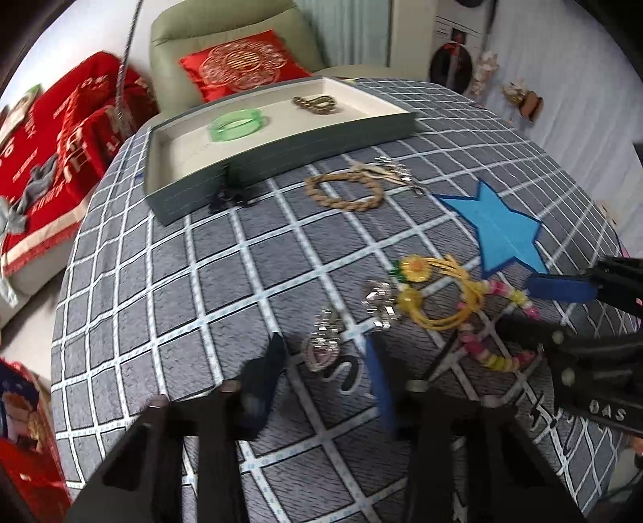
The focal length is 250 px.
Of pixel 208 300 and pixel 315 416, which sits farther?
pixel 208 300

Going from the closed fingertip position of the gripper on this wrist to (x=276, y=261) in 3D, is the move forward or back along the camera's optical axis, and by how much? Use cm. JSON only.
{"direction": "forward", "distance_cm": 2.8}

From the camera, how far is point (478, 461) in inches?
1.78

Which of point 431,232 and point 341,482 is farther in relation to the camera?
point 431,232

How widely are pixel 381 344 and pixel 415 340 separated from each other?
35 mm

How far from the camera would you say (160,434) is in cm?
4.9

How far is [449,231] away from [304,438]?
171 mm

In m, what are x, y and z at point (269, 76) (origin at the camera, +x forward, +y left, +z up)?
(0.650, 0.193, 0.697)

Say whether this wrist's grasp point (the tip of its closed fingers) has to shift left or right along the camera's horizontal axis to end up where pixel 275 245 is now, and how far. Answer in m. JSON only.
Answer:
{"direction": "left", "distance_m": 0.033}

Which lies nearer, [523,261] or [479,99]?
[523,261]

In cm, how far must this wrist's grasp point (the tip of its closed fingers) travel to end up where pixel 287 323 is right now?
2.2

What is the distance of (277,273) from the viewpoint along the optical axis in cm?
15.4

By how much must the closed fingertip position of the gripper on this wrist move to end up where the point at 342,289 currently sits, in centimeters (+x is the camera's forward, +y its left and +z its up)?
(1.7, -1.1, 2.6)

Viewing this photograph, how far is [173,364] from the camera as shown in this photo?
4.78 inches

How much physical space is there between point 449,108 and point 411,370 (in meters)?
0.477

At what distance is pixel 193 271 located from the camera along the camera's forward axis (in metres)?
0.156

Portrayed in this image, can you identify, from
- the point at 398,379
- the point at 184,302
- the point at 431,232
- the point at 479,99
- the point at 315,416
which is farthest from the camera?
the point at 479,99

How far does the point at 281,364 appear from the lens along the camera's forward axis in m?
0.105

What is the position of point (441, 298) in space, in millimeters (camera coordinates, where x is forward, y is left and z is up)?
(142, -73, -14)

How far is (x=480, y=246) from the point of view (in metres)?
0.165

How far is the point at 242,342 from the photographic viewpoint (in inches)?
5.12

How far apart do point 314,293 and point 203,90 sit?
0.912 meters

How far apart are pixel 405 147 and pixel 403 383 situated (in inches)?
9.85

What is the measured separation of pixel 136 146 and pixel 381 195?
42.7 cm

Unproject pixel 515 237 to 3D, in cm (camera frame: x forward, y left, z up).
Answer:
(17.2, -17.0, 3.4)

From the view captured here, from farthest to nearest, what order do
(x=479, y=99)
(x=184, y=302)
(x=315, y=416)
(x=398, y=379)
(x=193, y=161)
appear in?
1. (x=479, y=99)
2. (x=193, y=161)
3. (x=184, y=302)
4. (x=315, y=416)
5. (x=398, y=379)

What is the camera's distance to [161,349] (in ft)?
0.413
